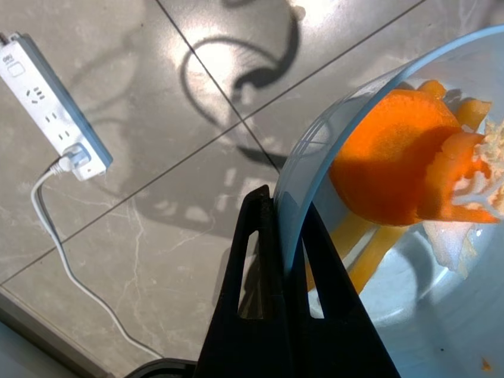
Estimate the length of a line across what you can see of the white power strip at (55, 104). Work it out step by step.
Actual size: about 6.4 cm
Edge pixels: (34, 120), (69, 95)
Apparent size = sqrt((69 - 34)^2 + (120 - 95)^2) = 43 px
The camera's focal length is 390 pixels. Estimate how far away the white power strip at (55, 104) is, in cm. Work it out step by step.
Distance = focal length * actual size / apparent size = 390 * 6.4 / 43 = 58.0 cm
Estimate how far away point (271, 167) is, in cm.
63.8
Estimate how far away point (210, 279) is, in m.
0.766
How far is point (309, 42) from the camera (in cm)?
53.8
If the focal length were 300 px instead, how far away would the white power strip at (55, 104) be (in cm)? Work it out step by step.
Distance = focal length * actual size / apparent size = 300 * 6.4 / 43 = 44.7 cm
